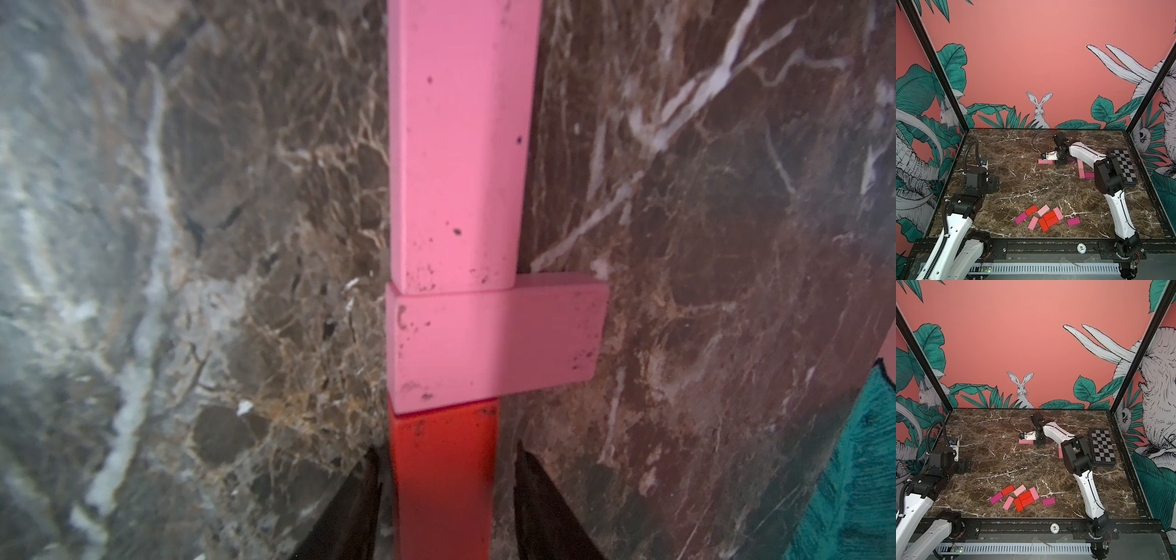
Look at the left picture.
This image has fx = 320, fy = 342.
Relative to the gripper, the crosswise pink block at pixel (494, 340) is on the right.
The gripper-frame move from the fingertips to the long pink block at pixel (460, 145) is 0.3 cm to the right, 8.3 cm up and 0.9 cm forward.
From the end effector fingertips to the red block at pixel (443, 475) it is 0.6 cm.
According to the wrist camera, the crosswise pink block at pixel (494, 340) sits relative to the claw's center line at 3.9 cm up.
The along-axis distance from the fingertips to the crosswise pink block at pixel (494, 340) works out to 0.6 cm.
